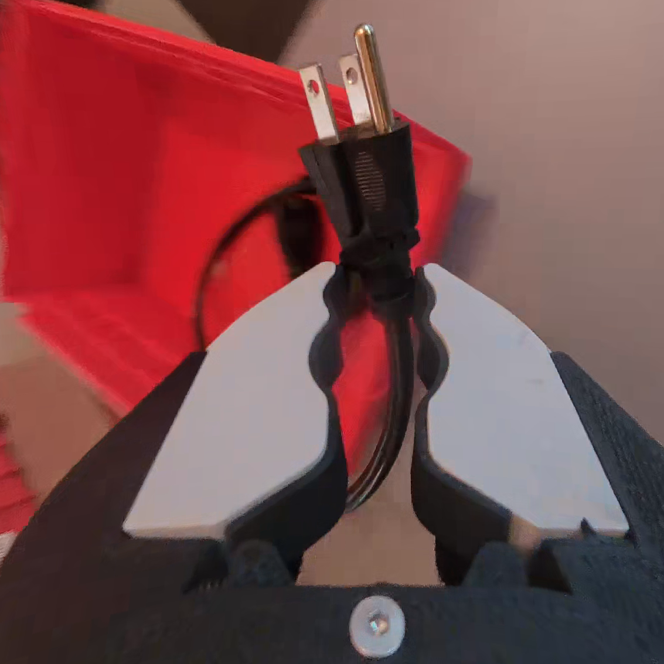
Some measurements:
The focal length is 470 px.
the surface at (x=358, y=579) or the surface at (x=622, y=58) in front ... the surface at (x=622, y=58)
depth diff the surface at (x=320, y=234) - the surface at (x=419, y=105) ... 5.4 centimeters
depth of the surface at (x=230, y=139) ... 35.7 centimeters
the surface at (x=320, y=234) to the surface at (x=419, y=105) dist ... 10.4 centimeters
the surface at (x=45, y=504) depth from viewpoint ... 7.2 centimeters
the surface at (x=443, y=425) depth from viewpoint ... 7.8 centimeters
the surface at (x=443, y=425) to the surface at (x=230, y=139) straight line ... 33.5 centimeters
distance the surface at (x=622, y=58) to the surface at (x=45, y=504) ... 27.2 centimeters
